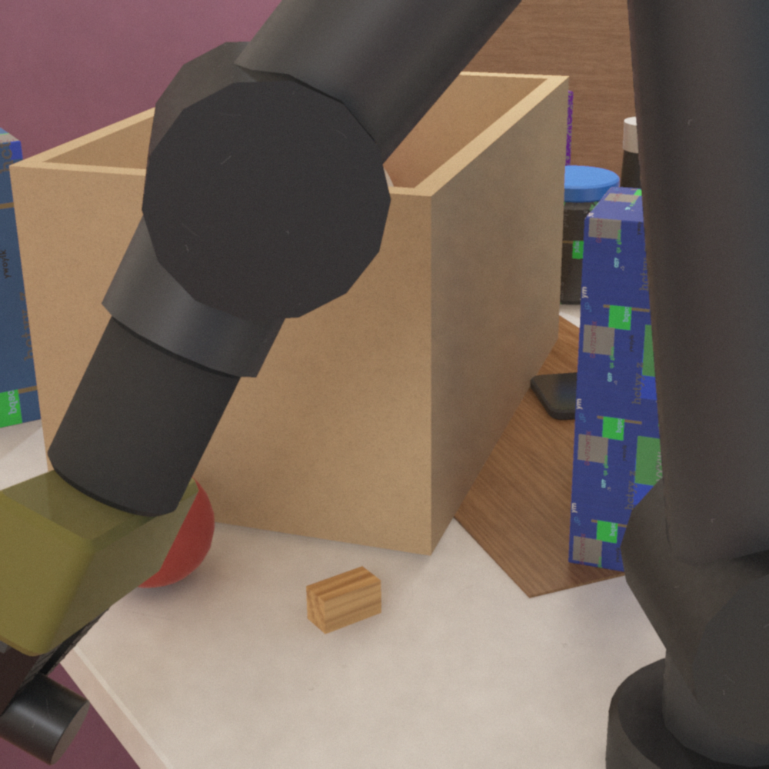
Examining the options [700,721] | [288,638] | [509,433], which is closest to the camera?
[700,721]

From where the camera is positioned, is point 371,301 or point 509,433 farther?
point 509,433

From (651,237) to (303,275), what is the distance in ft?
0.429

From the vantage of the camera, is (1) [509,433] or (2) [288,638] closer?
(2) [288,638]

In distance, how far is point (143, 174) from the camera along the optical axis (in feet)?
2.451

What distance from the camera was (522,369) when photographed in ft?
3.219

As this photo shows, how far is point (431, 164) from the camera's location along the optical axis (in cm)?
107.5

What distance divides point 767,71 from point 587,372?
0.992 ft

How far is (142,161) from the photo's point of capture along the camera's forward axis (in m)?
0.896

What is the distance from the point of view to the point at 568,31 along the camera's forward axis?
14.348 feet

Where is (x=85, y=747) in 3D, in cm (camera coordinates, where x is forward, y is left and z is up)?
(162.4, 37.1, -45.1)

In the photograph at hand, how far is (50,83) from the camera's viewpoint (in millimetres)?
1333

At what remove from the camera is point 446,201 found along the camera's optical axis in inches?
28.55

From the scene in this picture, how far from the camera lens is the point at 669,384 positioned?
19.83 inches

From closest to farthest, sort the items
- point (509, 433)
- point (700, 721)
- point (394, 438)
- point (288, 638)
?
point (700, 721) < point (288, 638) < point (394, 438) < point (509, 433)

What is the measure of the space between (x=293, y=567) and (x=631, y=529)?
256mm

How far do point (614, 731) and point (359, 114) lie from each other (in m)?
0.300

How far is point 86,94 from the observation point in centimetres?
135.8

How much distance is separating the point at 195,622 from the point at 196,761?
0.389 ft

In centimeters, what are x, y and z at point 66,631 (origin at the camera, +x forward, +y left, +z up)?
(46.5, 11.3, -8.8)

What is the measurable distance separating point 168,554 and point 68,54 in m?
0.774

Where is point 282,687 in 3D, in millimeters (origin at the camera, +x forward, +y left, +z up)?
(666, 52, -154)
